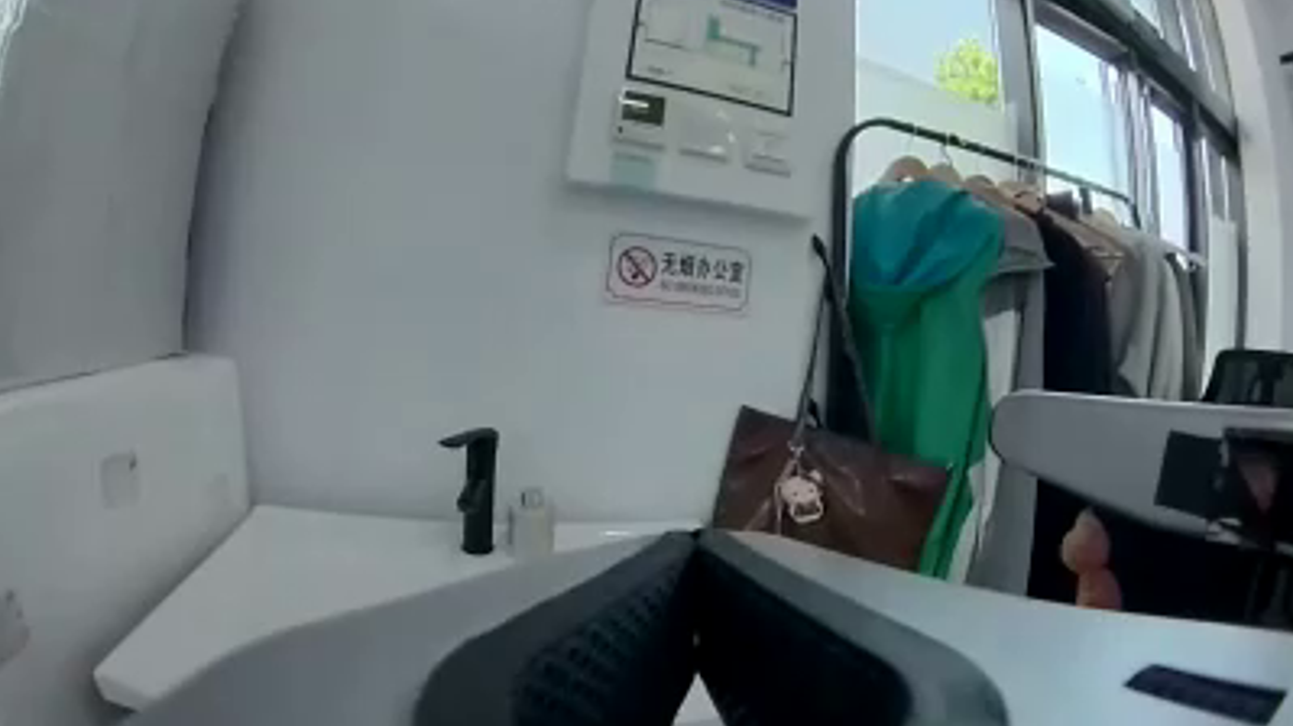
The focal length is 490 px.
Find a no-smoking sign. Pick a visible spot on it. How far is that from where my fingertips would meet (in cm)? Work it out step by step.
Where the fingertips would meet: pixel (721, 518), depth ≈ 11.0 cm
No-smoking sign: pixel (662, 273), depth ≈ 80.7 cm
Ahead = object depth - fingertip depth = 80.7 - 11.0 = 69.7 cm
Right of the fingertips ≈ -5.0 cm
Down from the fingertips ≈ -8.7 cm
Total distance = √(ahead² + right² + down²) = √(69.7² + (-5.0)² + (-8.7)²) = 70.4 cm
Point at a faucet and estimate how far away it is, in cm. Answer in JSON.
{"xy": [481, 445], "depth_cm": 61.9}
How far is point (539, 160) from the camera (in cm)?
74.7
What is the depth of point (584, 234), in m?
0.770
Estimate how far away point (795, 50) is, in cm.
83.6
